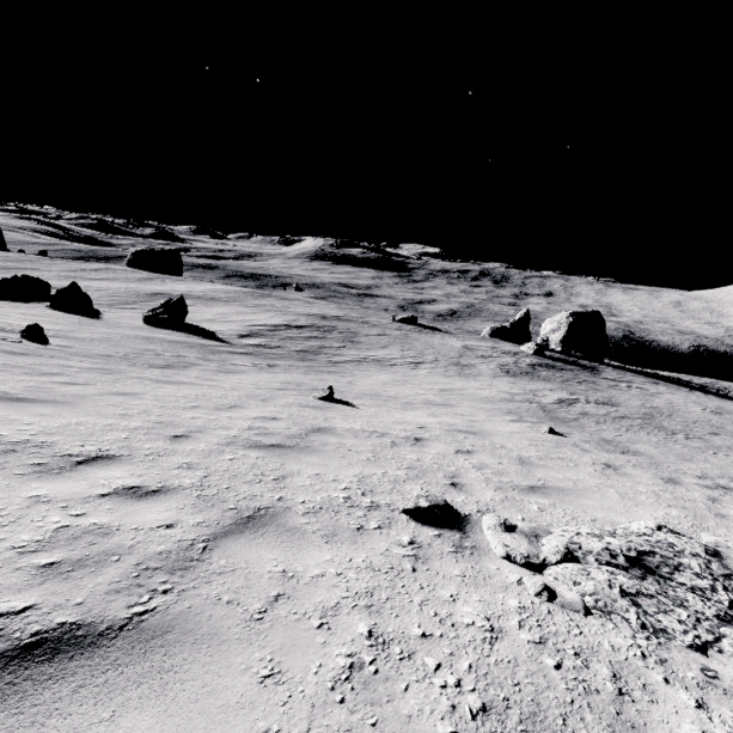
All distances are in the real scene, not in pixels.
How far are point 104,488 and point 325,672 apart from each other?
281 centimetres

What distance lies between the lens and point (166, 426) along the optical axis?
608 cm

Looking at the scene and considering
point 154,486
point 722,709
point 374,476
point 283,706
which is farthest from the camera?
point 374,476

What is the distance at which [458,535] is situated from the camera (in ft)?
12.8

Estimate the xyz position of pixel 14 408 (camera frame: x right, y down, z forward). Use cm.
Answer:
(-516, 62, 556)

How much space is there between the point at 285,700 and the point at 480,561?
7.09ft

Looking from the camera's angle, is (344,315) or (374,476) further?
(344,315)

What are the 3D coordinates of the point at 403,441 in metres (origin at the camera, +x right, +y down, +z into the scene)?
(0.77, 1.58, 8.02)

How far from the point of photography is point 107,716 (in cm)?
157

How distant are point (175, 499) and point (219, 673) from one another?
6.89ft

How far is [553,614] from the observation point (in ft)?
9.19

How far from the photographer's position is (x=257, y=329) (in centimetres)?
2988

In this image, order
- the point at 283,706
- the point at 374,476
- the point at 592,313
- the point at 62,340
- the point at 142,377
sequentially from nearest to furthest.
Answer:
the point at 283,706 → the point at 374,476 → the point at 142,377 → the point at 62,340 → the point at 592,313

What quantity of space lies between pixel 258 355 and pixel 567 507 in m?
17.2

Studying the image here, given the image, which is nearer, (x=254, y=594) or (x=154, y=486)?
(x=254, y=594)

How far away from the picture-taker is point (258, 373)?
15261mm

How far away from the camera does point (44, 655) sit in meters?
1.79

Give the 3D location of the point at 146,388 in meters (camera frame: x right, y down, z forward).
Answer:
(-5.14, 0.50, 8.88)

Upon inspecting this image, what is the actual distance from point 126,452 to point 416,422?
7262 mm

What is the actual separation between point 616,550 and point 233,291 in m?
61.5

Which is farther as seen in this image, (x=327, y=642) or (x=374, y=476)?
(x=374, y=476)

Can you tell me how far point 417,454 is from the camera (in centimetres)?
712

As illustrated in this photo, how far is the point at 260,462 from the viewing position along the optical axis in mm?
5178
